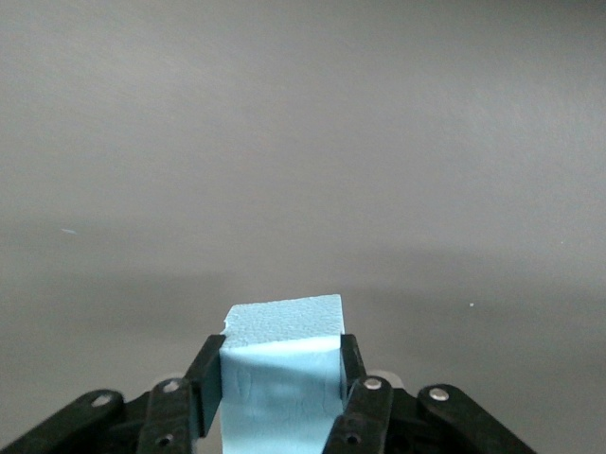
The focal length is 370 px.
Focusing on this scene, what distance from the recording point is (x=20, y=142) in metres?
0.355

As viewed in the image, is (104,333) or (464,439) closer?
(464,439)

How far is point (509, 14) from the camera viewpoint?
0.333 metres

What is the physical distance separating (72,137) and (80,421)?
1.104 ft

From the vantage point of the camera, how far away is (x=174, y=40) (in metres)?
0.336

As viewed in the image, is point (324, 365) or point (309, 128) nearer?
point (324, 365)

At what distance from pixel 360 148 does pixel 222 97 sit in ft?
0.457

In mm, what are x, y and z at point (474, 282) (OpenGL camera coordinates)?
(177, -54, -383)

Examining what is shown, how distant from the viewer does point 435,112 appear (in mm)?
349

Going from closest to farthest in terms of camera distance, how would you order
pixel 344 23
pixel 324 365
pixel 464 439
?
pixel 464 439 < pixel 324 365 < pixel 344 23

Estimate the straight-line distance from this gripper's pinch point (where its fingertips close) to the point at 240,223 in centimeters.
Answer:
22.4

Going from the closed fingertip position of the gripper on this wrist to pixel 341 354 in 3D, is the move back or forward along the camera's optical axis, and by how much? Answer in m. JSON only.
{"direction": "back", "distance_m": 0.025}

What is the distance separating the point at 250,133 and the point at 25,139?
22.0cm

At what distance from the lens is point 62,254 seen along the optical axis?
0.377 meters

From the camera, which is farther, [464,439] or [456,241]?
[456,241]

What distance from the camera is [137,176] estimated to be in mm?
361

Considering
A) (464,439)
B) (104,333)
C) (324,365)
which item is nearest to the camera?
(464,439)

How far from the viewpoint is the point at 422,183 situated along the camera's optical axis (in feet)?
1.191

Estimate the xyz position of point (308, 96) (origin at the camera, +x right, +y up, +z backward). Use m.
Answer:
(0.002, 0.128, -0.346)

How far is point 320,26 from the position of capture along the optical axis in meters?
0.335

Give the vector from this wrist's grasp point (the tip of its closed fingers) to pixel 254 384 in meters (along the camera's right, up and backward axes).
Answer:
(-0.010, 0.003, 0.022)

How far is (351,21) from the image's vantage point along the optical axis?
334 mm

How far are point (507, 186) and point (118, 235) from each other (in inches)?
15.52

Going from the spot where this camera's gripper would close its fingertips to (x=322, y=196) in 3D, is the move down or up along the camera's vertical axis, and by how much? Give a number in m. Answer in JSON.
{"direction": "up", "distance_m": 0.097}

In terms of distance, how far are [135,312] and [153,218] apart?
4.12 inches

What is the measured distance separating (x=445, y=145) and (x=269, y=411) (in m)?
0.302

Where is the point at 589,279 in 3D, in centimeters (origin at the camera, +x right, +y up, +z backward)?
(29.8, -5.1, -38.3)
